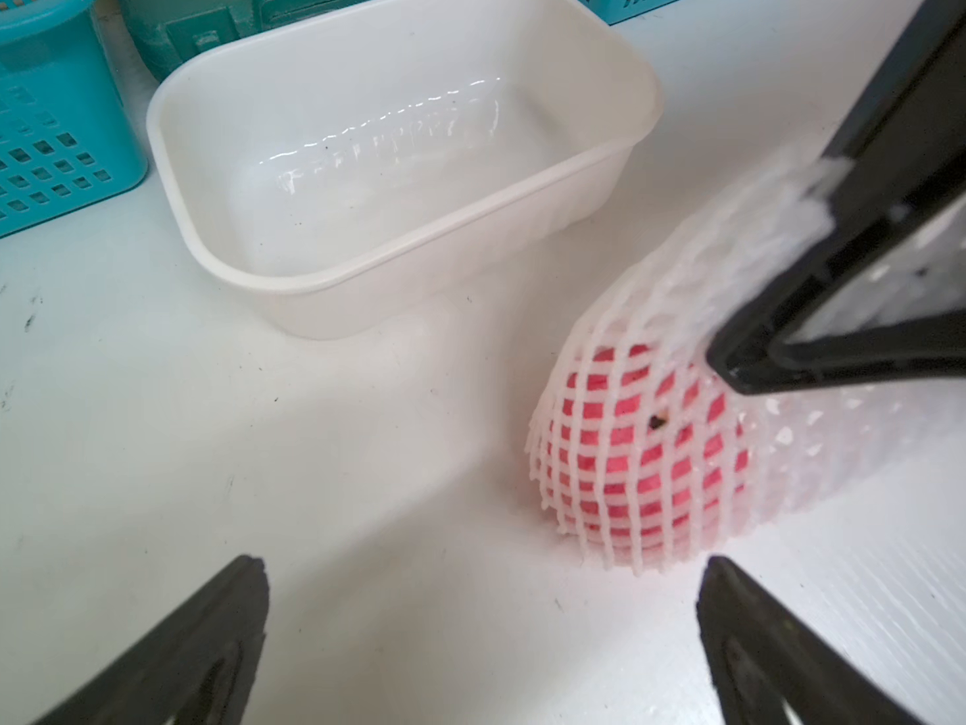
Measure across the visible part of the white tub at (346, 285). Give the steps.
Physical size ≈ 23.9 cm
Opposite edges: (178, 227), (649, 66)
Size in the image = √((649 - 178)² + (227 - 66)²) = 498 px
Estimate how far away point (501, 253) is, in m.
0.245
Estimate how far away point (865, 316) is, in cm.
9.7
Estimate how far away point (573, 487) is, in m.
0.154
